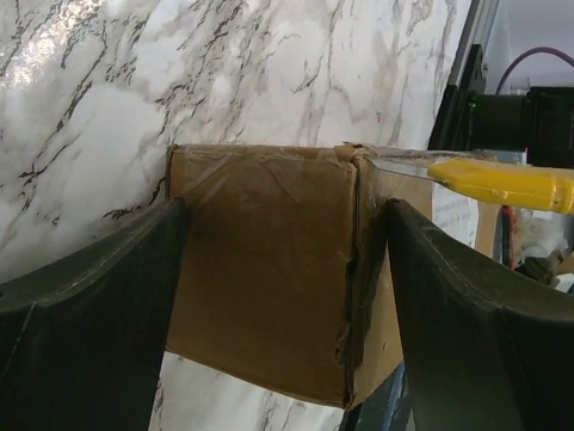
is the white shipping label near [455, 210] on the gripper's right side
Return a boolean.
true
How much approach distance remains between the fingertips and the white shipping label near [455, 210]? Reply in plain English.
The gripper's remaining advance to be level with the white shipping label near [455, 210] is 2.6cm.
